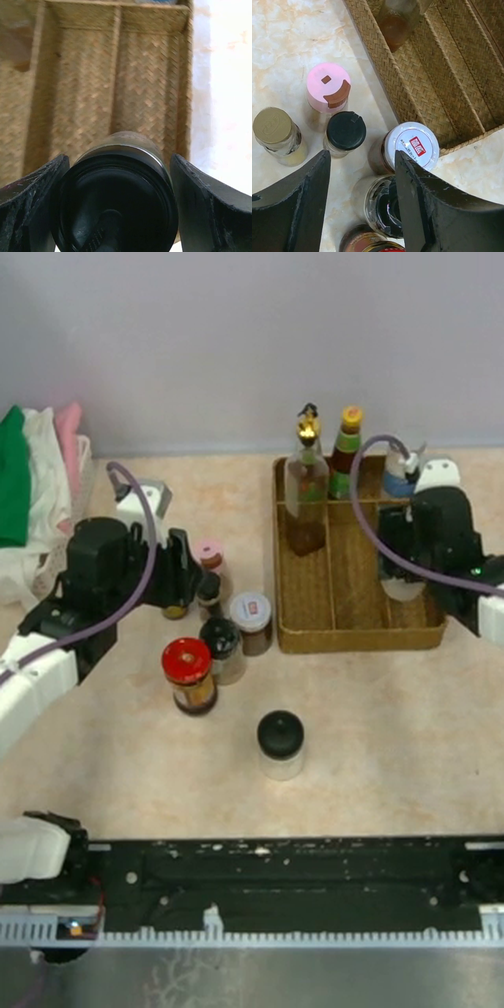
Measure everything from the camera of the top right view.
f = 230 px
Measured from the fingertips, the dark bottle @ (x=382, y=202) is 86 mm away.
